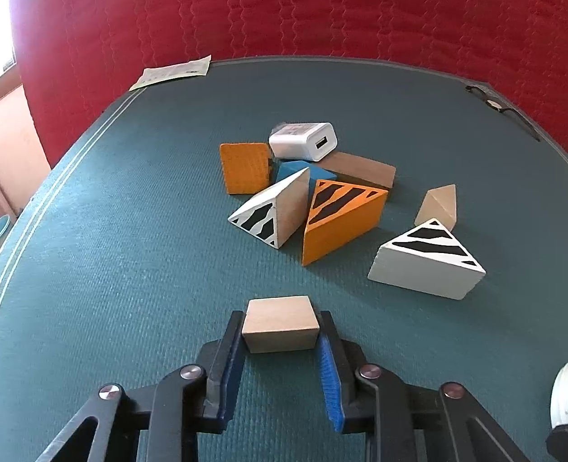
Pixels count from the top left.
closer one? pixel (94, 214) / pixel (459, 167)
1. pixel (94, 214) 2. pixel (459, 167)
1. pixel (94, 214)

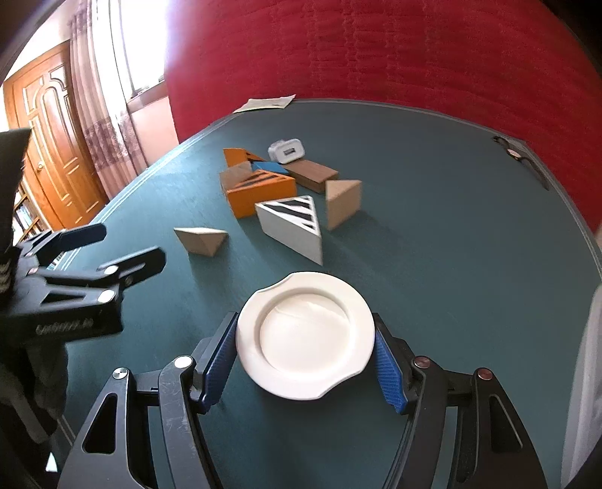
closer one? pixel (143, 378) / pixel (363, 275)
1. pixel (143, 378) 2. pixel (363, 275)
1. pixel (143, 378)

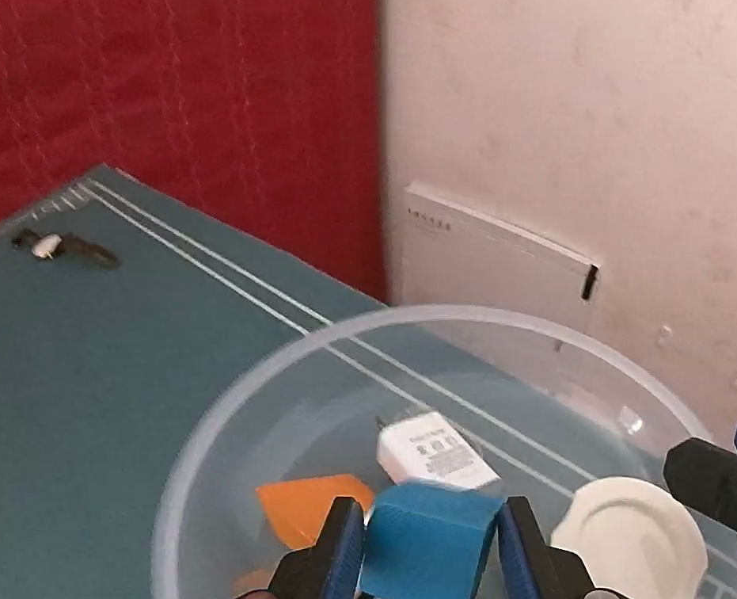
closer one? pixel (131, 597) / pixel (363, 164)
1. pixel (131, 597) 2. pixel (363, 164)
1. pixel (131, 597)

